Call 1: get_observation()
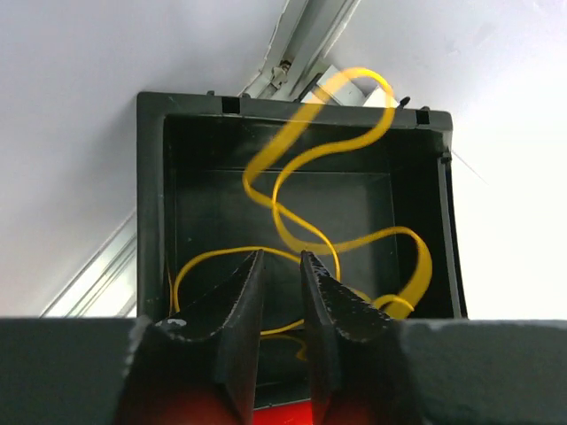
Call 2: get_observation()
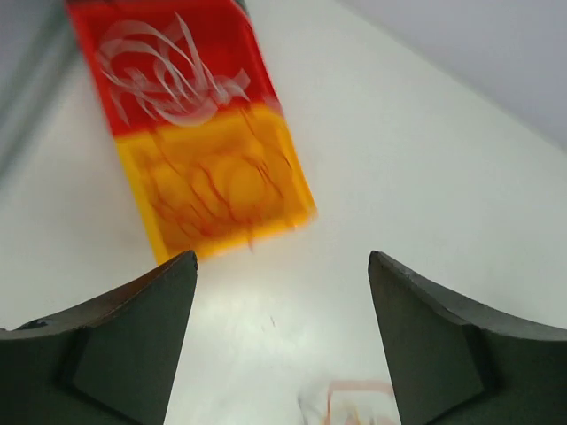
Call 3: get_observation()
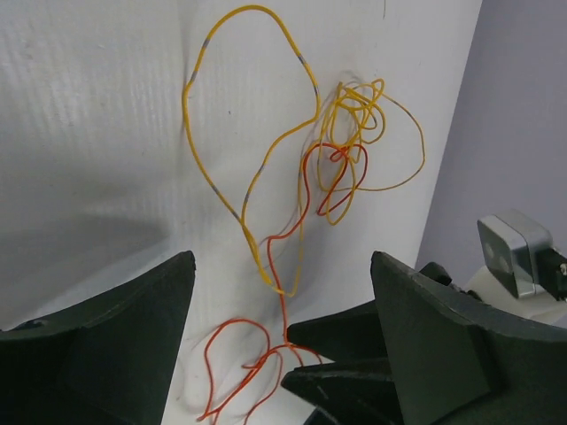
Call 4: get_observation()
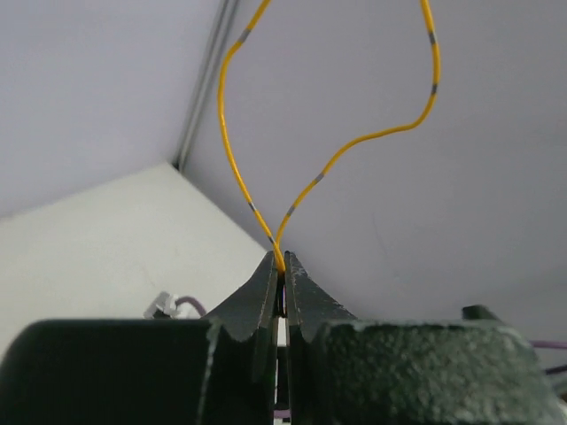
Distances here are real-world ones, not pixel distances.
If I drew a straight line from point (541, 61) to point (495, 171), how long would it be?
Approximately 0.183 meters.
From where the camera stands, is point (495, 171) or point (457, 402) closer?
Going with point (457, 402).
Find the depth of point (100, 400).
0.029 meters or so.
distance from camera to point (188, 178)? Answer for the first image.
About 0.203 meters.
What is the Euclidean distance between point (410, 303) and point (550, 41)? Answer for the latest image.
Looks like 0.572 meters.
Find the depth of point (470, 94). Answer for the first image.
Maybe 0.214 meters.
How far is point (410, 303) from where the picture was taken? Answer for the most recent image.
0.829 meters from the camera.
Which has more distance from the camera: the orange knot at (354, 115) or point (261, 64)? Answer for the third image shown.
The more distant is the orange knot at (354, 115).
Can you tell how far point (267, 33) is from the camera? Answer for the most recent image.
About 0.746 meters from the camera.
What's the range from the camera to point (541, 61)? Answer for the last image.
0.533 meters, roughly.
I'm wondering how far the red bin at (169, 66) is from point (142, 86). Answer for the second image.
About 0.038 meters apart.
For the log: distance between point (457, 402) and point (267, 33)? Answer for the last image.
Around 0.830 meters, point to point.
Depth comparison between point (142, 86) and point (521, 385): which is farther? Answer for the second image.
Point (142, 86) sits farther back.
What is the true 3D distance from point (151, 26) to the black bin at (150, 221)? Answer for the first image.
Close to 0.064 meters.
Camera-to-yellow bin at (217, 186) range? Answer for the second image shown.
It's 0.379 meters away.
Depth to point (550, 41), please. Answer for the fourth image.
Close to 0.519 meters.
